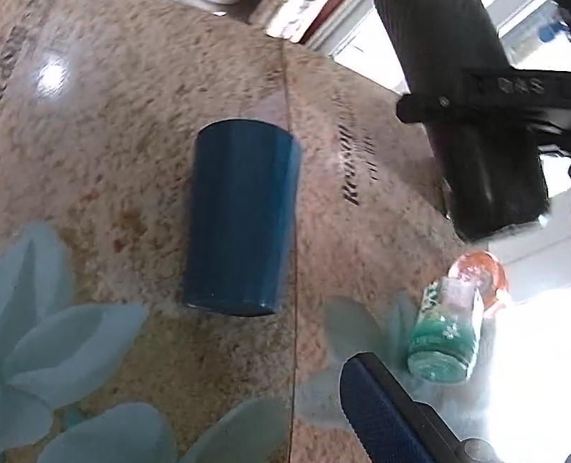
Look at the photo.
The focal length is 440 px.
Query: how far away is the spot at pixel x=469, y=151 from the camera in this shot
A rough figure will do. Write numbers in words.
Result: twenty-six centimetres
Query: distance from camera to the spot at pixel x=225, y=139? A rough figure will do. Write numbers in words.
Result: twenty-seven centimetres
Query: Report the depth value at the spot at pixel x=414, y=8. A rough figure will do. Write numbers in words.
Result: twenty-seven centimetres
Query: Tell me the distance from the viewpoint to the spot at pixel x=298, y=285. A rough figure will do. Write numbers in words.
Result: thirty-four centimetres
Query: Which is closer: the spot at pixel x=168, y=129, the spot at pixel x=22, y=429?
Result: the spot at pixel x=22, y=429
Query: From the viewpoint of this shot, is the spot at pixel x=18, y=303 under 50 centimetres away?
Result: yes
